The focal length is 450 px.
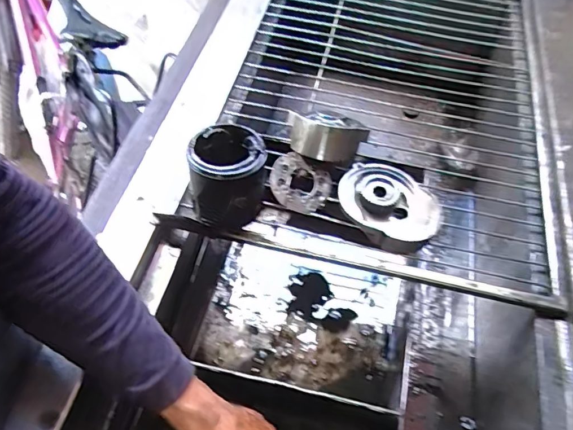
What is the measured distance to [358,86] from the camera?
0.642m

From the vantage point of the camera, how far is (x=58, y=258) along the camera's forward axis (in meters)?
0.333

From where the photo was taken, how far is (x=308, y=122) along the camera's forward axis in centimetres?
51.0

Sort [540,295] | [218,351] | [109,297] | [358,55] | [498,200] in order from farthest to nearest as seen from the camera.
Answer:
[358,55] > [218,351] > [498,200] > [540,295] > [109,297]

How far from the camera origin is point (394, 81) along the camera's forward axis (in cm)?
64.6

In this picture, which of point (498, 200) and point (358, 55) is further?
point (358, 55)

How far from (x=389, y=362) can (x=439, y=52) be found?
1.538 feet

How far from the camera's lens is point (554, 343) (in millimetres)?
444

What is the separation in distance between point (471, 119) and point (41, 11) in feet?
3.616

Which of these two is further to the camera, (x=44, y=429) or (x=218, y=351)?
(x=218, y=351)

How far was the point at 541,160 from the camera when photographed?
56.4cm

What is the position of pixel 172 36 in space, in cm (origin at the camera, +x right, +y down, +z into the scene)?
(-24.7, -38.8, 98.1)

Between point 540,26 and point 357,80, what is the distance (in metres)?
0.311

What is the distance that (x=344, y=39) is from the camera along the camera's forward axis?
2.265ft

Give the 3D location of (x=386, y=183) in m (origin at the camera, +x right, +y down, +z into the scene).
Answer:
(0.110, -0.034, 0.493)

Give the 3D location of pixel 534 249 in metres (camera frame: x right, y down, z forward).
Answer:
(0.279, 0.039, 0.504)

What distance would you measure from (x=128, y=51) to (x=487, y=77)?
29.46 inches

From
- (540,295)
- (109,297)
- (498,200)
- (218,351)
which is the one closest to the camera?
(109,297)

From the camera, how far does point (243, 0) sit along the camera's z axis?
2.425 feet

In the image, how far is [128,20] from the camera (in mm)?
970

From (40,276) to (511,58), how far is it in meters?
0.690

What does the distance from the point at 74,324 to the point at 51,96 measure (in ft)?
3.829

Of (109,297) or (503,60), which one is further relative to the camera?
(503,60)
